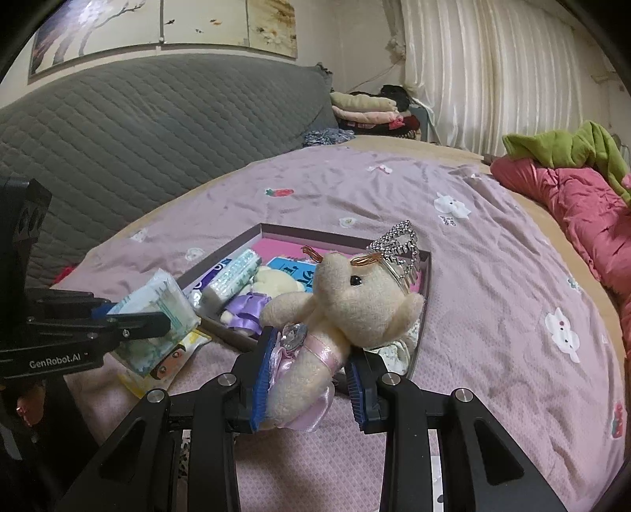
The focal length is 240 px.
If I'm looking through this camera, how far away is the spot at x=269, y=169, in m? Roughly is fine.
Roughly 0.73 metres.
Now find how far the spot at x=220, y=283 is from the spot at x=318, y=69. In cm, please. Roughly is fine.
Roughly 191 centimetres.
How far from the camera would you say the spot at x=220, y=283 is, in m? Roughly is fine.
Roughly 0.23 metres.
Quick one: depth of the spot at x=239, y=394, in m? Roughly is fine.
Roughly 0.07 metres.
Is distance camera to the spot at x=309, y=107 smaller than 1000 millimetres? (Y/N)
N.
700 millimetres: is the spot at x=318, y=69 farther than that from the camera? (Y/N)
Y.
